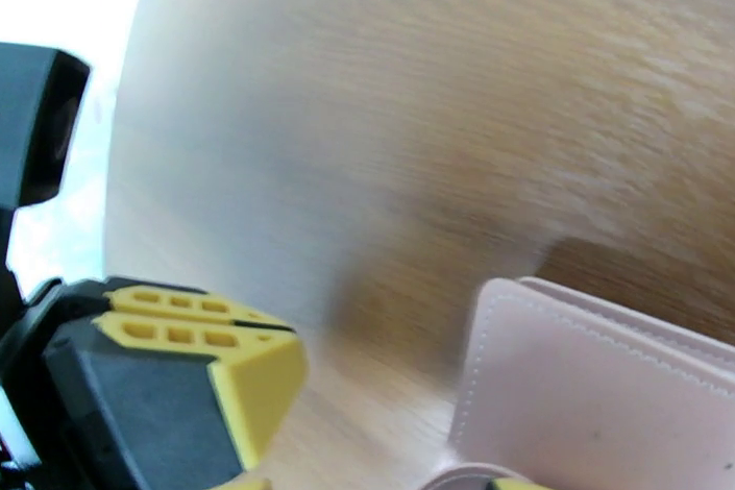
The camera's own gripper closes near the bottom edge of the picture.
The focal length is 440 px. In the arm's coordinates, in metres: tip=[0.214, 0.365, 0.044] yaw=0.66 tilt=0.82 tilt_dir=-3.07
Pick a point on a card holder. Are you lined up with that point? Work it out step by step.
Card holder: pixel (621, 415)
Where the gripper would land if lowered straight down: (483, 438)
Gap right in the picture ≈ 0.040 m
Gap up in the picture ≈ 0.019 m
Picture right, in the arm's axes = (cos(yaw), sin(yaw)) = (cos(0.66), sin(0.66)) = (0.790, 0.613)
Picture up, in the arm's axes = (-sin(yaw), cos(yaw)) = (-0.613, 0.790)
Move = gap right × picture right + gap up × picture up = 0.040 × (0.790, 0.613) + 0.019 × (-0.613, 0.790) = (0.020, 0.040) m
New position = tip + move = (0.214, 0.365) + (0.020, 0.040) = (0.234, 0.405) m
Length of the move = √(0.020² + 0.040²) = 0.045 m
Lined up (within 0.02 m)? 0.045 ≥ 0.02, so no
